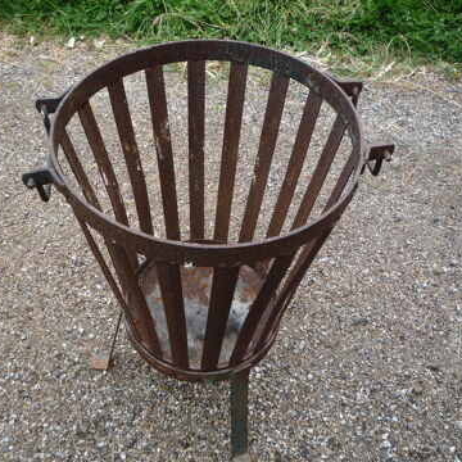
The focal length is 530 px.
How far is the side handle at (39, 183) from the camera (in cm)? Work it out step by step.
Endpoints: (44, 168), (44, 202)
Physical size ≈ 4.9 cm
Size in pixels = 202 − 168 = 34 px
Distance from the camera = focal length × physical size ÷ size in pixels = 530 × 4.9 ÷ 34 = 76.4 cm
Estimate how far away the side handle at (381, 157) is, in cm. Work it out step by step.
Endpoints: (376, 145), (376, 176)
Physical size ≈ 4.7 cm
Size in pixels = 176 − 145 = 31 px
Distance from the camera = focal length × physical size ÷ size in pixels = 530 × 4.7 ÷ 31 = 80.4 cm
